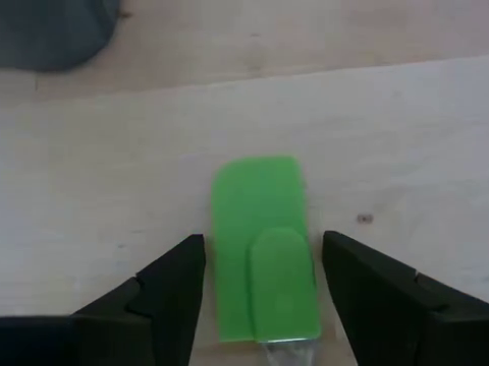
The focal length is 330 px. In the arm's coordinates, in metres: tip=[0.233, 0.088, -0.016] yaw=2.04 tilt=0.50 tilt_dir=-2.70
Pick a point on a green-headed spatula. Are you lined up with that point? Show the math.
Green-headed spatula: pixel (260, 253)
Where the gripper would land: (260, 244)
Gap right in the image ≈ 0.000 m
Gap up in the image ≈ -0.003 m
Image right, in the arm's axes = (cos(yaw), sin(yaw)) = (cos(2.04), sin(2.04)) = (-0.452, 0.892)
Image up, in the arm's axes = (-sin(yaw), cos(yaw)) = (-0.892, -0.452)
Move = gap right * image right + gap up * image up = 0.000 * (-0.452, 0.892) + (-0.003) * (-0.892, -0.452) = (0.003, 0.001) m
Target = tip + move = (0.233, 0.088) + (0.003, 0.001) = (0.236, 0.089) m
Distance to move = sqrt(0.003^2 + 0.001^2) = 0.003 m
Lined up (within 0.02 m)? 0.003 < 0.02, so yes
